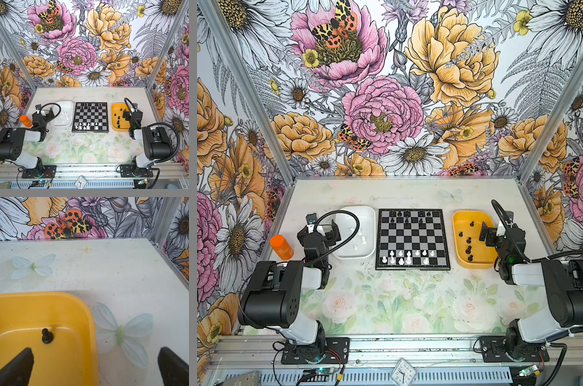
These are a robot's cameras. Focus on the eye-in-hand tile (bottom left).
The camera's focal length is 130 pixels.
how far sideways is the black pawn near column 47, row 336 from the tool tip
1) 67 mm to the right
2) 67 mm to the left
2) 67 mm to the left
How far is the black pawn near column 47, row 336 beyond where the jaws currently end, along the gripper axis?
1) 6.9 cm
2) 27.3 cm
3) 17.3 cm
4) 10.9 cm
1) 6.9 cm
